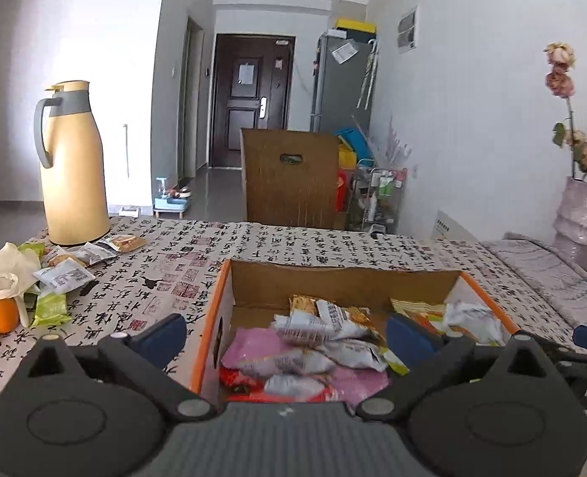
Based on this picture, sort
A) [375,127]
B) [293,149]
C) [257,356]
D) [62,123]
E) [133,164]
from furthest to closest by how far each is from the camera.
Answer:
[375,127]
[133,164]
[293,149]
[62,123]
[257,356]

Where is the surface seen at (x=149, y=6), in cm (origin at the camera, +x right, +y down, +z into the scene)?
(-121.0, -197.5, 192.4)

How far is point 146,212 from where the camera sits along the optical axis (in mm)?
2626

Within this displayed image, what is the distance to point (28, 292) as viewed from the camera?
0.30 metres

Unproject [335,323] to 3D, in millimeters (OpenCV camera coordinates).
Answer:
(44, 88, 317)

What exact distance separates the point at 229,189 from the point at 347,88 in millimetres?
1739

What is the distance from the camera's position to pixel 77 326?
0.31m

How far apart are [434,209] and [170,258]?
1504mm

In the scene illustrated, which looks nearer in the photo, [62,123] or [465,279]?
[465,279]

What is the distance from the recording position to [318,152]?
3.939ft

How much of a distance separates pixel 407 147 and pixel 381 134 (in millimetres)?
602

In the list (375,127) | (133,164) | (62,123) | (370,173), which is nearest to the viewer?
(62,123)

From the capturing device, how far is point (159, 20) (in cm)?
201.6

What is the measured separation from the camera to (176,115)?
304.1 cm

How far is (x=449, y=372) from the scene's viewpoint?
7.1 centimetres

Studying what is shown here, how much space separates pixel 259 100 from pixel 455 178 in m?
3.68

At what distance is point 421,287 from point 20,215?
11.606 feet

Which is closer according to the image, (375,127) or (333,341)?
(333,341)

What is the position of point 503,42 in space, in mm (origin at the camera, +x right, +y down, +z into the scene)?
(887, -821, 906)

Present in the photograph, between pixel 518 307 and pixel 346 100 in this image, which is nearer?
pixel 518 307

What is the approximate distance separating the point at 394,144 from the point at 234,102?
2.98 m

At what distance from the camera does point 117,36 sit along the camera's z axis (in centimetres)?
199.1

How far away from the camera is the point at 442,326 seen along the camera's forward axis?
0.32 meters
